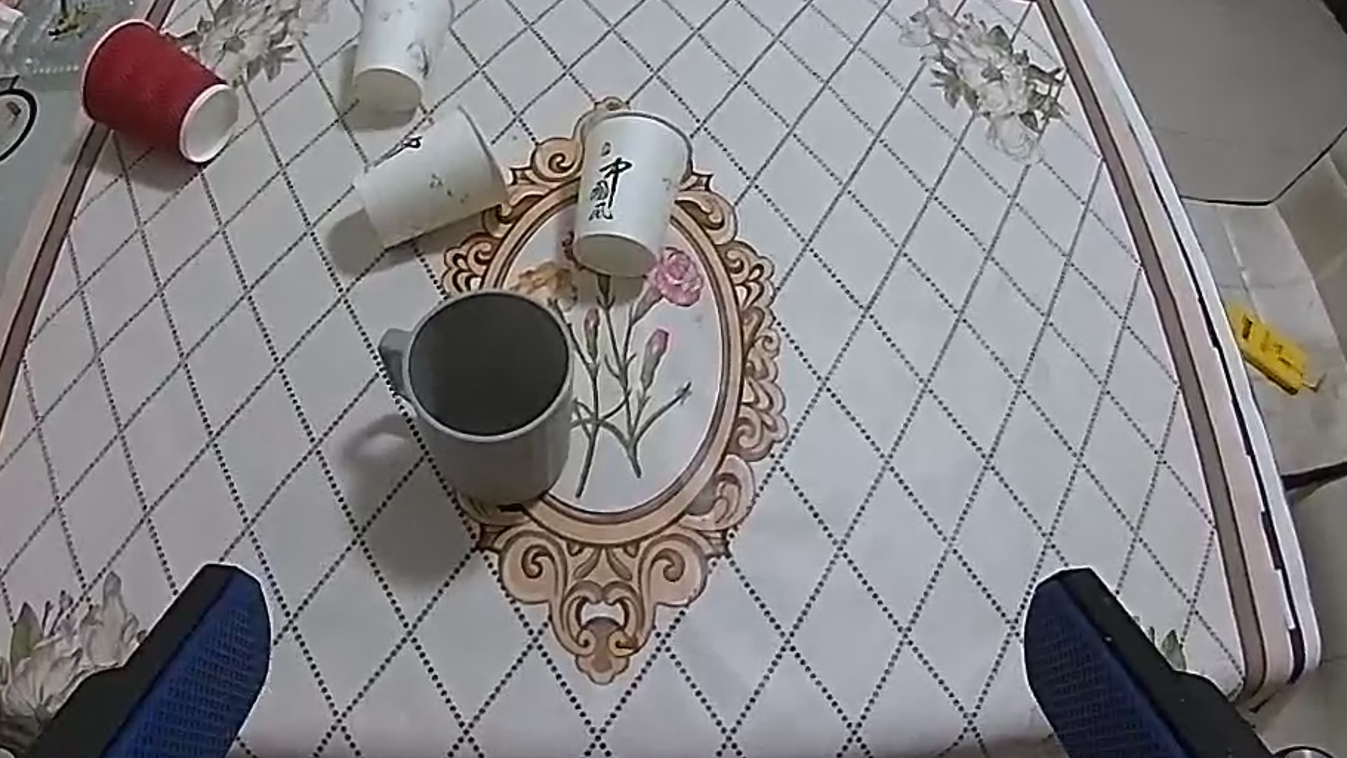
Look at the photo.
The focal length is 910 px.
If the red paper cup at (x=153, y=92) is pushed straight away from the grey mug, which way does the red paper cup at (x=153, y=92) slide in the image, right or left?
Answer: left
If I tell a helper to swap the grey mug with the red paper cup at (x=153, y=92), in which direction would they carry the grey mug across the image, left or right?
Answer: left
Measuring distance in pixels from the image's bottom edge, which of the white paper cup at (x=638, y=159) or the grey mug is closer?
Answer: the grey mug
